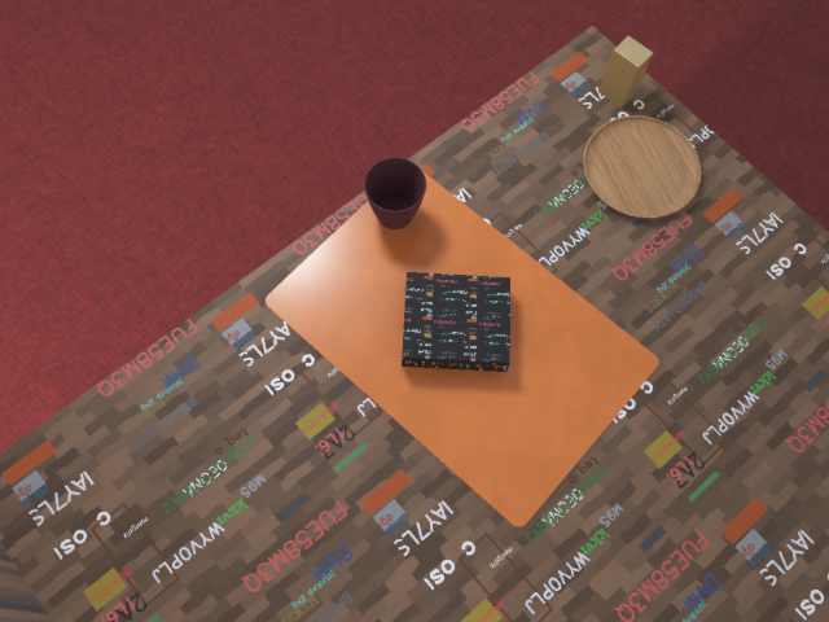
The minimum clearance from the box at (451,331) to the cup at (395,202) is 67 mm.
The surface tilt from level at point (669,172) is 0°.
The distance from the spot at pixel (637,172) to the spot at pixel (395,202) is 326 mm.
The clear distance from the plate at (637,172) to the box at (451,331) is 177 mm.
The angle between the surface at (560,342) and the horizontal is 0°.
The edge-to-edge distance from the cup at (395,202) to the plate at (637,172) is 225 mm.
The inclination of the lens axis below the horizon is 68°.
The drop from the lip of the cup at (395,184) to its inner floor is 72 mm.
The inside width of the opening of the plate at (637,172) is 152 mm.
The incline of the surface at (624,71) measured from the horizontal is 90°.
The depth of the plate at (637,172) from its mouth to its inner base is 9 mm.
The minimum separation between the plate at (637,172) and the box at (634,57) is 20 mm.
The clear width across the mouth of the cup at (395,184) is 74 mm.
